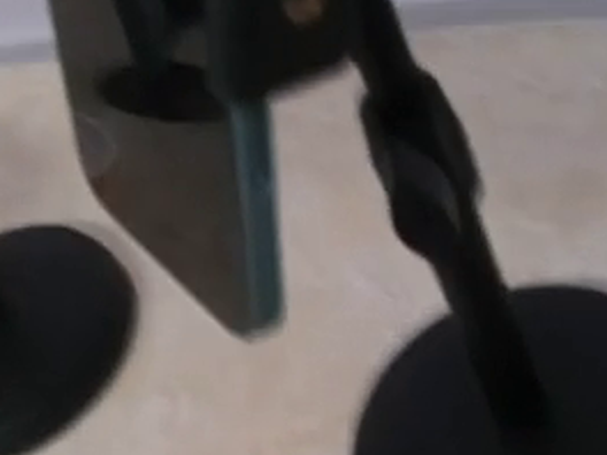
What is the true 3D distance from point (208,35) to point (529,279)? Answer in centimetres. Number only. 24.5
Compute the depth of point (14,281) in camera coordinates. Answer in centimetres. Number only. 46.0
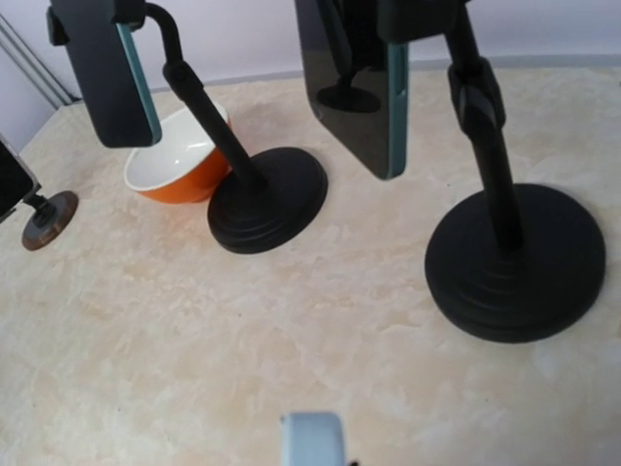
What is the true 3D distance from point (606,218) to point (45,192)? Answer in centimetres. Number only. 68.0
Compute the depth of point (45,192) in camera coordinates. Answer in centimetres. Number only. 66.4
